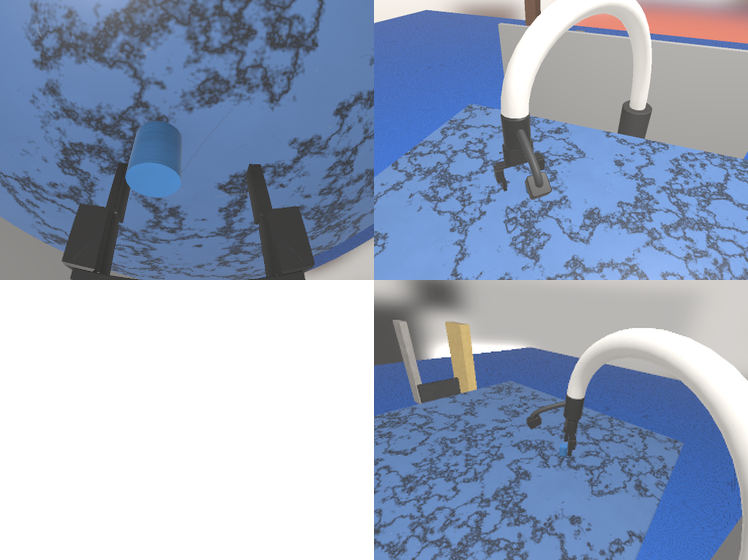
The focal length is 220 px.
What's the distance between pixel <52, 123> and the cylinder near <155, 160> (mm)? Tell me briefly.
Measured point to point, pixel <52, 123> and the cylinder near <155, 160> are 69 mm apart.
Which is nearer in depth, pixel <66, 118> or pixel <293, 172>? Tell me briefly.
In the depth comparison of pixel <66, 118> and pixel <293, 172>, the closer one is pixel <66, 118>.
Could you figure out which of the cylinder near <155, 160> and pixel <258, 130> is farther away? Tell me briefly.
Of the cylinder near <155, 160> and pixel <258, 130>, the more distant from the viewpoint is pixel <258, 130>.
